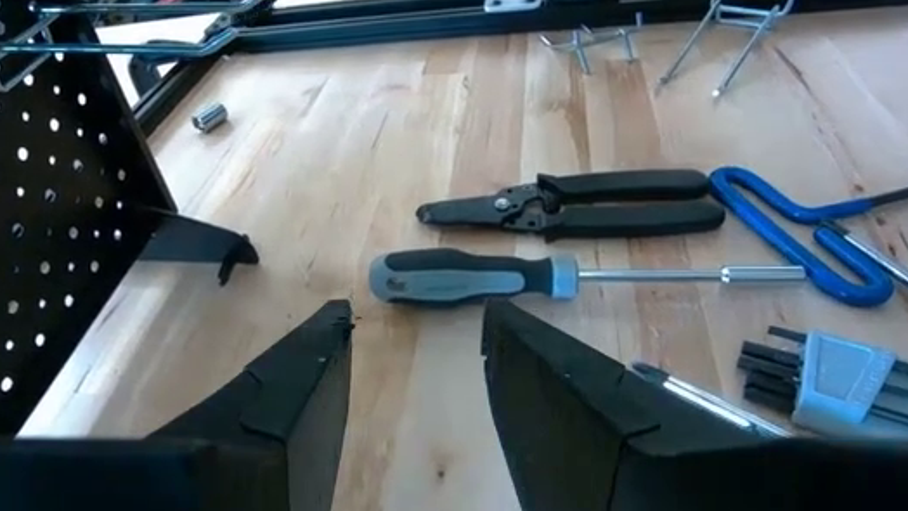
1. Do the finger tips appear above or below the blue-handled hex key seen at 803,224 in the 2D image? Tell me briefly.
The finger tips appear below the blue-handled hex key seen at 803,224 in the 2D image.
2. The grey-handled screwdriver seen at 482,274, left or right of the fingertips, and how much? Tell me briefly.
About 42 millimeters to the right, I think.
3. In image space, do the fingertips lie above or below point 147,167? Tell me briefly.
In the image, the fingertips are below point 147,167.
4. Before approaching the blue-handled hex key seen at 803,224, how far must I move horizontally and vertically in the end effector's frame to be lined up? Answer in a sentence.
The gripper should go 210 millimeters to the right and 40 millimeters down.
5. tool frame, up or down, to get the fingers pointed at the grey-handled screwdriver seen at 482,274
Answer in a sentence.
Move down.
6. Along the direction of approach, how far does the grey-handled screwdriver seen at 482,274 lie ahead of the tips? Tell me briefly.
151 millimeters ahead.
